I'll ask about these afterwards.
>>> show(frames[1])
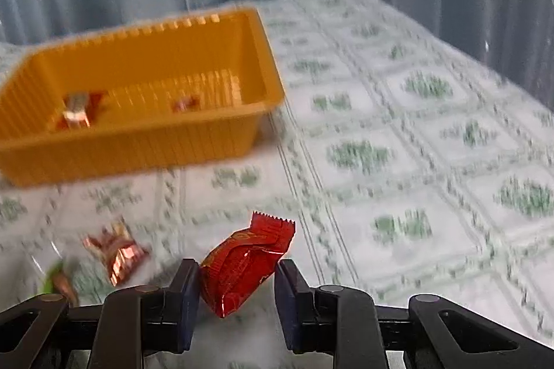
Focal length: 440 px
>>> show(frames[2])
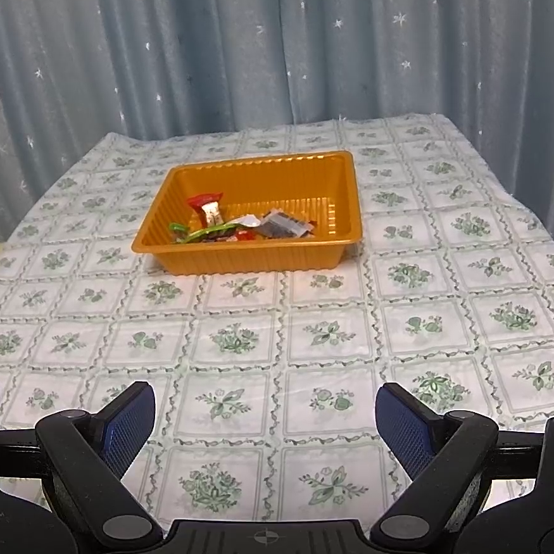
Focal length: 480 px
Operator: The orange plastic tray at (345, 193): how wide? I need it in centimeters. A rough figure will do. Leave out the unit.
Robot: 28
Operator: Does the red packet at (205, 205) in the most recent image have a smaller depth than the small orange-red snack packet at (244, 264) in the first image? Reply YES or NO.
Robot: NO
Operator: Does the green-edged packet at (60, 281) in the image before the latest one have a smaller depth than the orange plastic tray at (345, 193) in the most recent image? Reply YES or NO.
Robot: YES
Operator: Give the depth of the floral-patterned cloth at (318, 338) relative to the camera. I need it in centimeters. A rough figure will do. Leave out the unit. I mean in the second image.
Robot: 49
